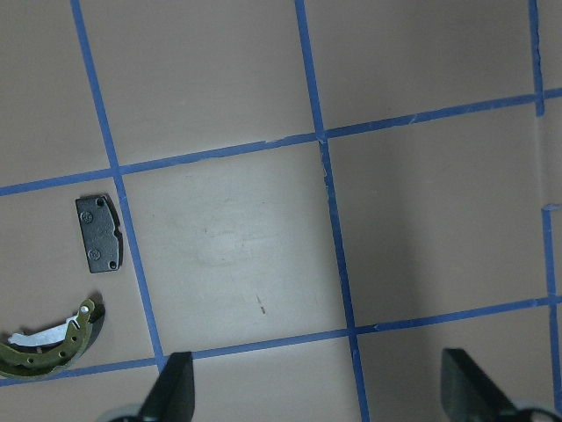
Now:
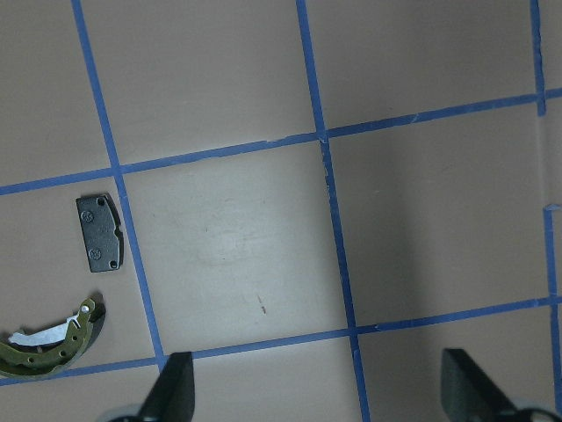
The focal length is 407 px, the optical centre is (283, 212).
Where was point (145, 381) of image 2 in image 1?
[145, 381]
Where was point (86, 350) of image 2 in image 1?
[86, 350]
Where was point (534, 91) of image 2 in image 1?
[532, 92]
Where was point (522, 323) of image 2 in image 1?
[521, 323]
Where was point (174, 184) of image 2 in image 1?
[173, 184]
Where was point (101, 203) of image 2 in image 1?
[100, 204]
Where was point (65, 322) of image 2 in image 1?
[64, 322]
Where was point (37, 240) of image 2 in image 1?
[36, 241]
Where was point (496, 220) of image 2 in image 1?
[495, 220]
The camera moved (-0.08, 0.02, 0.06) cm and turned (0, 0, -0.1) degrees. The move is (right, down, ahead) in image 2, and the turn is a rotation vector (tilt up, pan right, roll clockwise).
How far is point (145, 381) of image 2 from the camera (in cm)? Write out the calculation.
Match in image 1: (145, 381)
Lens distortion: small
Corrected for the turn = (145, 381) rotated by (0, 0, 0.1) degrees = (145, 381)
Parallax in x = 145 - 145 = 0 px, too small to triangulate
Estimated depth ≈ 51.5 cm
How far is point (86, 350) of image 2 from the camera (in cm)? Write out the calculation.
Match in image 1: (86, 350)
Lens distortion: small
Corrected for the turn = (86, 350) rotated by (0, 0, 0.1) degrees = (86, 350)
Parallax in x = 86 - 86 = 0 px, too small to triangulate
Estimated depth ≈ 49.8 cm
